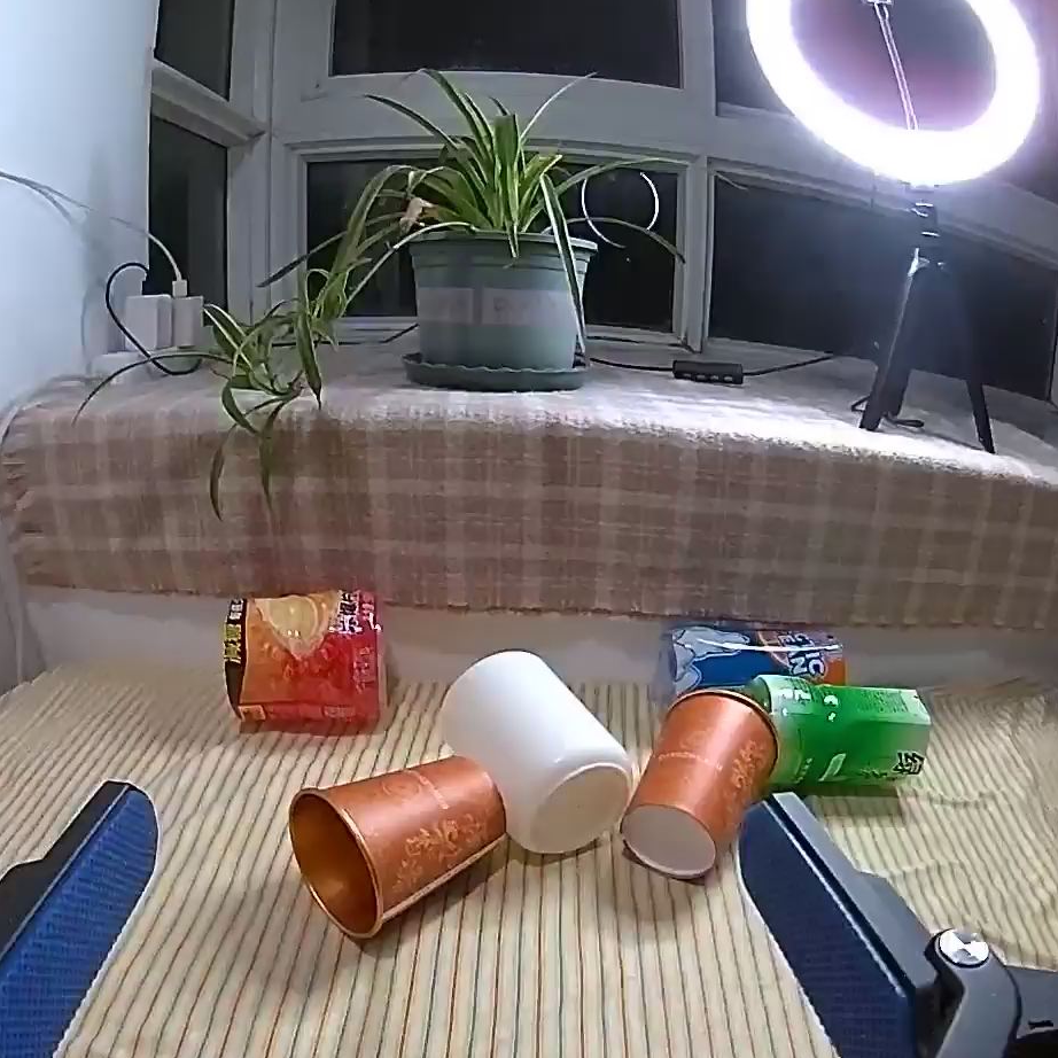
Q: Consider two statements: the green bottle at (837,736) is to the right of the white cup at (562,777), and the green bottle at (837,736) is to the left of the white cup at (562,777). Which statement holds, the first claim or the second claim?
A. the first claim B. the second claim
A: A.
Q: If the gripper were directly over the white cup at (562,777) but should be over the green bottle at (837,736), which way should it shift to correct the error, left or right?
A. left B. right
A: B.
